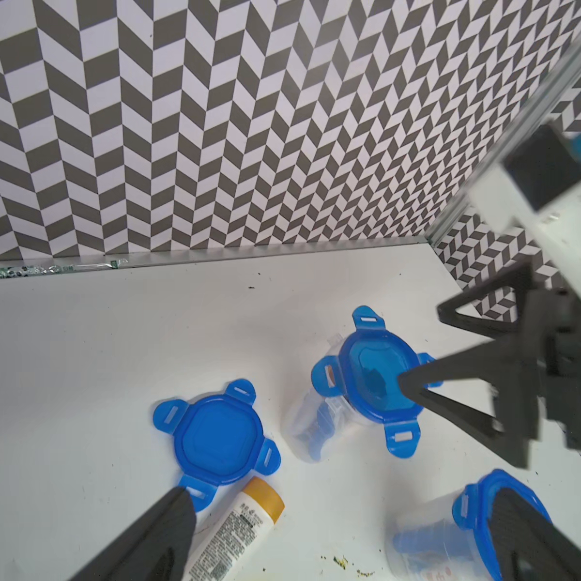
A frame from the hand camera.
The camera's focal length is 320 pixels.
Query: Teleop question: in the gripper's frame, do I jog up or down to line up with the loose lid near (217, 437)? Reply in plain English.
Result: In the end effector's frame, the vertical direction toward the loose lid near (217, 437) is down.
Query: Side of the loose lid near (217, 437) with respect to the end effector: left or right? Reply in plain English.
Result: In this image, the loose lid near (217, 437) sits on the gripper's left.
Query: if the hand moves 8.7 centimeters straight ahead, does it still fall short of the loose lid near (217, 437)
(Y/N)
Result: Y
